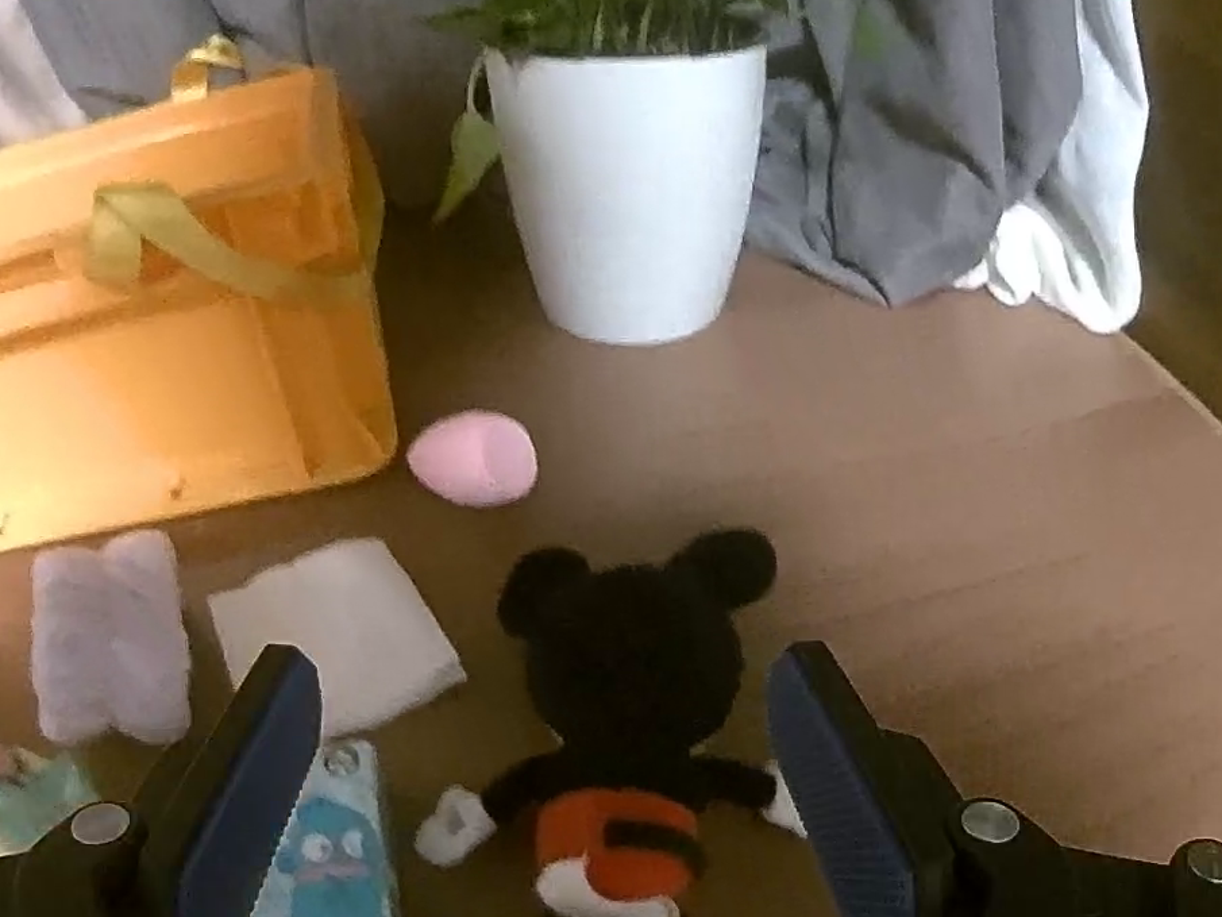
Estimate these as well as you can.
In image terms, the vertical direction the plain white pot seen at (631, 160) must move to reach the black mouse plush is down.
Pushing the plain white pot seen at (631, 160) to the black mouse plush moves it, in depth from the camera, closer
